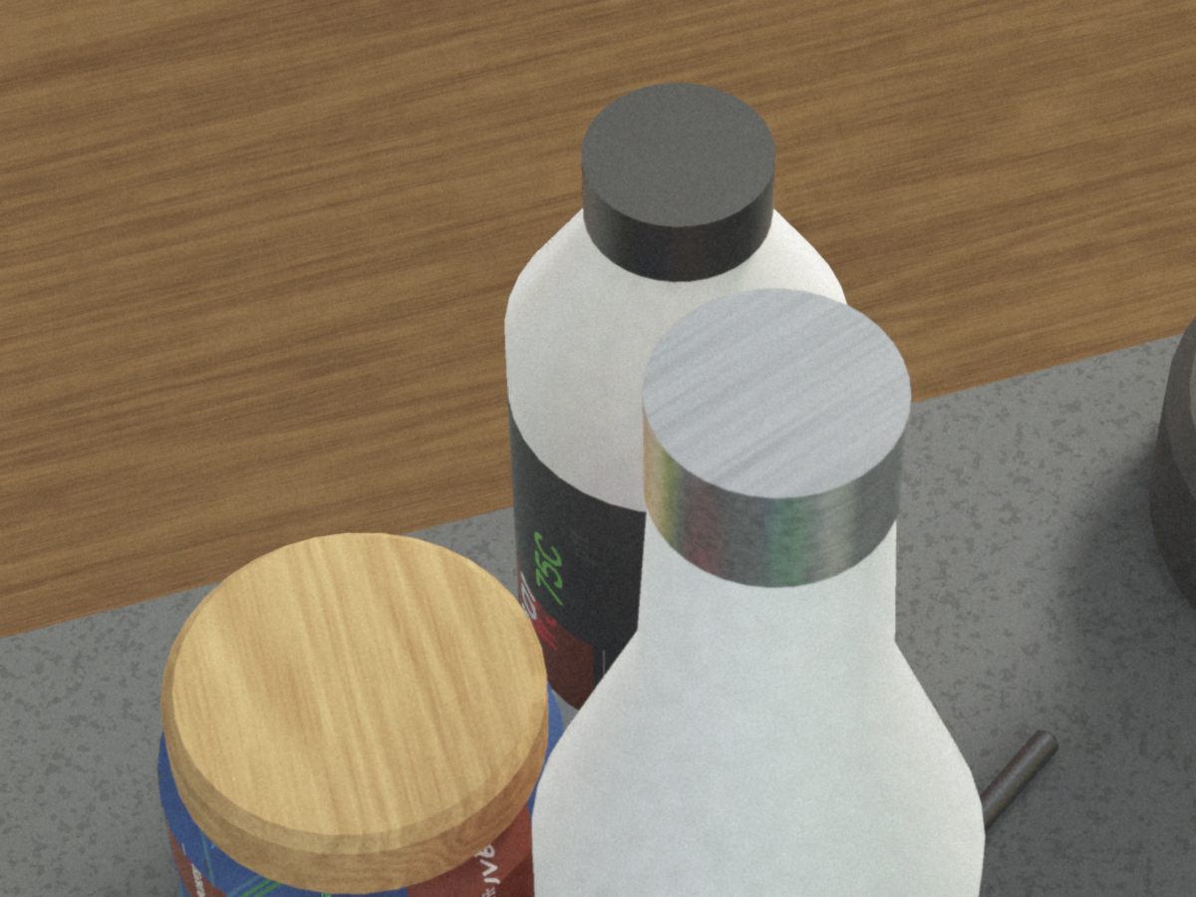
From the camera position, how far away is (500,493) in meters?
1.219

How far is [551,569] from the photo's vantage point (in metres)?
0.599

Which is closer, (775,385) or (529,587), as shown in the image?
(775,385)

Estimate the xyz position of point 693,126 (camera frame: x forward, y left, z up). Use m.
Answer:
(0.547, -0.015, 0.050)

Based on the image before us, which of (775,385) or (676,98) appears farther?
(676,98)

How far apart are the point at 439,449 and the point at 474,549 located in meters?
0.523

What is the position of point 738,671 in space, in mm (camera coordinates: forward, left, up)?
(413, -16, -26)

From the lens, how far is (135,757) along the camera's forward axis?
2.098 ft

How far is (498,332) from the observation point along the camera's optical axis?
45.31 inches

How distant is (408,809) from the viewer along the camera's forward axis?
50.4 cm

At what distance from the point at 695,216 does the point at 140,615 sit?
172 millimetres

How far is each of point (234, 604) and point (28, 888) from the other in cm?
12.0

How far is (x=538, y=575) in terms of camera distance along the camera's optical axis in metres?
0.606

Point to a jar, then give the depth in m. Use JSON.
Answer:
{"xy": [355, 728], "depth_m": 0.513}

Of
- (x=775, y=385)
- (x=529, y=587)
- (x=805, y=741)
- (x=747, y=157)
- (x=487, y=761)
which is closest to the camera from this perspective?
(x=775, y=385)

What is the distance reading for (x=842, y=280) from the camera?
1.185 meters

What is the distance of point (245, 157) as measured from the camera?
1.051 meters

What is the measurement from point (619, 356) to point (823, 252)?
2.041 ft
